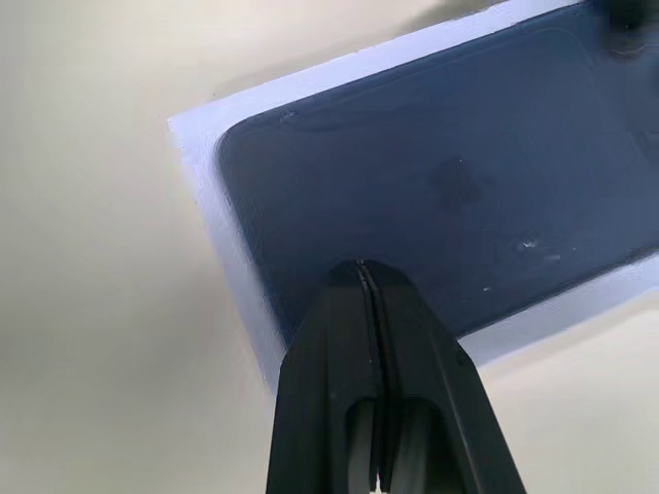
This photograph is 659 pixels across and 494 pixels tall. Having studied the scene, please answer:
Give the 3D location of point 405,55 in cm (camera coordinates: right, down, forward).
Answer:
(2.2, -5.1, 10.8)

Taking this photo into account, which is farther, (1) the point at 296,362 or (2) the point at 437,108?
(2) the point at 437,108

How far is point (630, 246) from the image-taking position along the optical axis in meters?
0.10

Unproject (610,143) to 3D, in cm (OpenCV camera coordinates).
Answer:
(7.7, -2.8, 10.8)

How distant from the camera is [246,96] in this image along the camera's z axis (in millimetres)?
101

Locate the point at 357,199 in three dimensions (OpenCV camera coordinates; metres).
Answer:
(0.008, -0.012, 0.100)

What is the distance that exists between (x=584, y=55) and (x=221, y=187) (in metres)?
0.10

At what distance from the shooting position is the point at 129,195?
12.0 centimetres

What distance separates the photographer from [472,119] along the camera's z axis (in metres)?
0.11

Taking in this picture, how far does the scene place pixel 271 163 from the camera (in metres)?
0.10

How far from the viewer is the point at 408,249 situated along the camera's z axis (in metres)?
0.10

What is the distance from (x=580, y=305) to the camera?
100 mm

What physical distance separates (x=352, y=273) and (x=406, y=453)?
3.3cm

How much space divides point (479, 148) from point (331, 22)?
0.221ft

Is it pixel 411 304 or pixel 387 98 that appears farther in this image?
pixel 387 98

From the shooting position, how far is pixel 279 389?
0.06 meters

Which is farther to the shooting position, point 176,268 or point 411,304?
point 176,268

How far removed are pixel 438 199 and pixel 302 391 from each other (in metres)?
0.06

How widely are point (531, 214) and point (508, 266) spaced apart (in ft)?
0.05

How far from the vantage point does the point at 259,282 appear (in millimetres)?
95
